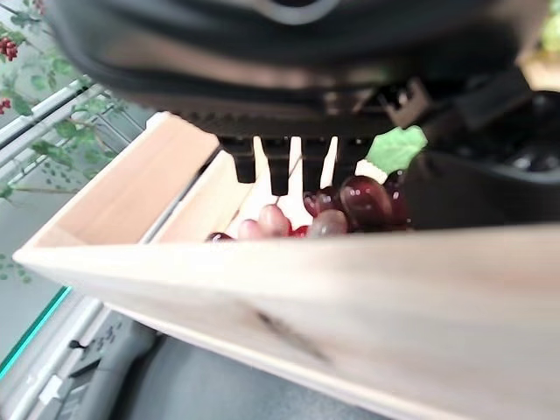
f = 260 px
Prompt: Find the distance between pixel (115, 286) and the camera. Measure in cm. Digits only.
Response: 11.0

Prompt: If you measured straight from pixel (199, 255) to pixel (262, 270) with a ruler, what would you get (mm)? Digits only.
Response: 17

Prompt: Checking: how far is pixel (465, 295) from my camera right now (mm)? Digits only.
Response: 44

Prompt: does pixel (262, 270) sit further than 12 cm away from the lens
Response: Nope.

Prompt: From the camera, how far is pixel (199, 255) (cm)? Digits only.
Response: 6.5

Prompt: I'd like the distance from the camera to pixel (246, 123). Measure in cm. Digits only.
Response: 7.3

